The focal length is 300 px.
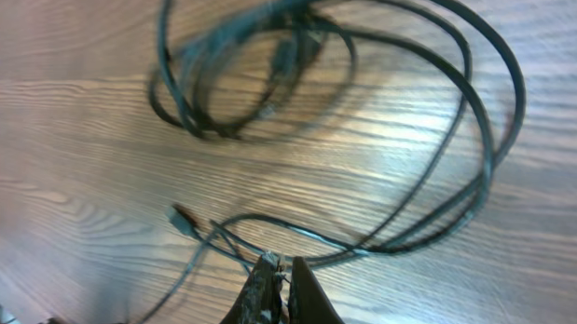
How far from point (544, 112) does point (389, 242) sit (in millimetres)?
116

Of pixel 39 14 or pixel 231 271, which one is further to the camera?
pixel 39 14

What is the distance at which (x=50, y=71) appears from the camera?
0.422 meters

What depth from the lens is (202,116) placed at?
0.926 feet

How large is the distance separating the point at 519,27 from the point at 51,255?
0.613 metres

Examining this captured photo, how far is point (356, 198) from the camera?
0.702 ft

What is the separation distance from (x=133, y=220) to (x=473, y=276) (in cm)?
33.5

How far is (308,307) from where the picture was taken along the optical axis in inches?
2.49

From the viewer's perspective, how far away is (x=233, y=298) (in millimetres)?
280

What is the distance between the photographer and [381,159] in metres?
0.204

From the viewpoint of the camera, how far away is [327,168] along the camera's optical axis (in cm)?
22.4

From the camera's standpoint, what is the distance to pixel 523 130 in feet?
0.538

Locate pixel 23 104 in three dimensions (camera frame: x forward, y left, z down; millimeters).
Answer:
(473, 417, -90)

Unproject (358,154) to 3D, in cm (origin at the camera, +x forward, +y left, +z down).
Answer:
(21.1, -4.9, -0.6)

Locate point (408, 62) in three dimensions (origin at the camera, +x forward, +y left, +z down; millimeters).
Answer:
(191, -76, -63)

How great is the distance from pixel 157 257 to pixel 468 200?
306 mm

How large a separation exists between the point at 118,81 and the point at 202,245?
212 millimetres

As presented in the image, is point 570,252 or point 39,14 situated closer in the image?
point 570,252

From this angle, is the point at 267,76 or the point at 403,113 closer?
the point at 403,113

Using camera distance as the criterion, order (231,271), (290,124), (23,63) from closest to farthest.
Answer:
(290,124), (231,271), (23,63)

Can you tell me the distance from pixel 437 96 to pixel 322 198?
0.342 feet

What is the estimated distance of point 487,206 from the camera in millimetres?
175

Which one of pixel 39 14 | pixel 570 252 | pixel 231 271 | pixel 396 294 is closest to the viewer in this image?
pixel 570 252
